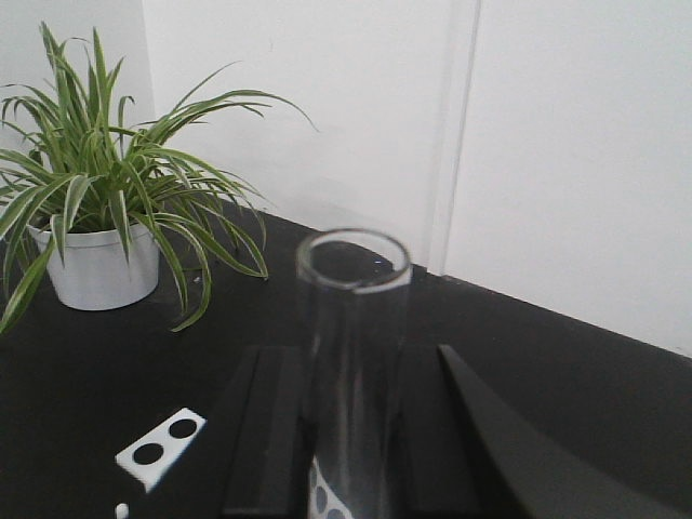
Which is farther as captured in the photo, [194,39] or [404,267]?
[194,39]

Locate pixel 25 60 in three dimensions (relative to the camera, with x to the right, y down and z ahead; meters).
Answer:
(-0.579, -0.329, 0.969)

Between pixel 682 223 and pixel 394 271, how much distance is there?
720 mm

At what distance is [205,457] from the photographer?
0.272ft

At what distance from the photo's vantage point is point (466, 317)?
79.6 cm

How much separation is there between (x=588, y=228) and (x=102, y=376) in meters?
0.665

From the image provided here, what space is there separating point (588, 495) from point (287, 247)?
0.917m

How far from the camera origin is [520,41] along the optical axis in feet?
2.366

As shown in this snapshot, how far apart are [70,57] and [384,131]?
635 millimetres

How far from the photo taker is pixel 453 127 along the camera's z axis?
0.814m

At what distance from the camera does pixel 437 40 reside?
0.787 meters

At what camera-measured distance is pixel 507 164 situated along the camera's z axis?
0.788m

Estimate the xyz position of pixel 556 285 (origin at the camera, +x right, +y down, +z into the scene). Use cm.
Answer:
(31.6, 6.7, 80.8)

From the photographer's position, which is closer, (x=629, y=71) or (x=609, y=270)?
(x=629, y=71)

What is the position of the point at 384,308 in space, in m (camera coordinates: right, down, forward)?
(0.007, 0.012, 0.093)

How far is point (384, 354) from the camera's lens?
3.73 inches

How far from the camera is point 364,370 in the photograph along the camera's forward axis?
0.094 meters

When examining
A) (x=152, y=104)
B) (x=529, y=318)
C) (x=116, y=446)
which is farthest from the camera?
(x=152, y=104)

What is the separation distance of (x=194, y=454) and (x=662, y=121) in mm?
730

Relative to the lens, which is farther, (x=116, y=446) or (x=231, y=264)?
(x=231, y=264)

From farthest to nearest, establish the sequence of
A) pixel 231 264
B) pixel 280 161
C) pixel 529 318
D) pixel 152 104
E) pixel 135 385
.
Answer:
1. pixel 152 104
2. pixel 280 161
3. pixel 231 264
4. pixel 529 318
5. pixel 135 385

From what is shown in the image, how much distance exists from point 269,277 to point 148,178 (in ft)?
0.821

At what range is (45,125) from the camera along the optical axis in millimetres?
718
